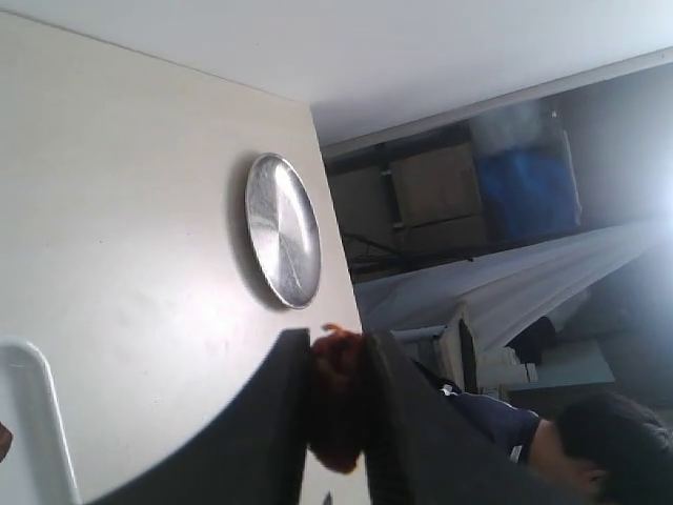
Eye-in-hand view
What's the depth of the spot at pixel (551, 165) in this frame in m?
That's 3.37 meters.

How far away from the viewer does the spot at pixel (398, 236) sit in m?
About 3.66 meters from the camera.

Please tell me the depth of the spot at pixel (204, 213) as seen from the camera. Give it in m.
Close to 0.53 meters.

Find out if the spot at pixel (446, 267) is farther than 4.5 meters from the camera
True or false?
False

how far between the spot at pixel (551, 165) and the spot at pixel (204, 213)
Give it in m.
My estimate is 3.25 meters.

